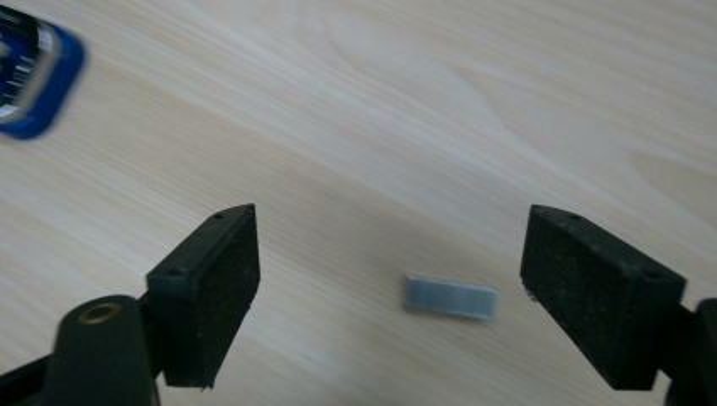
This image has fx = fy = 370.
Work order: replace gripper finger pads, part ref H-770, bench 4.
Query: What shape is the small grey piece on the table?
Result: A thin rectangular bar
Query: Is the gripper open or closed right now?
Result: The gripper is open.
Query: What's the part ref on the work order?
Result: The part ref is H-770.
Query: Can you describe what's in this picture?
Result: Two black gripper fingers are over a light wood-grain surface with a small grey metallic-looking strip between them and part of a blue object in the top left corner.
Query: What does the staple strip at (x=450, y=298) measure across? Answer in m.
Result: 0.013
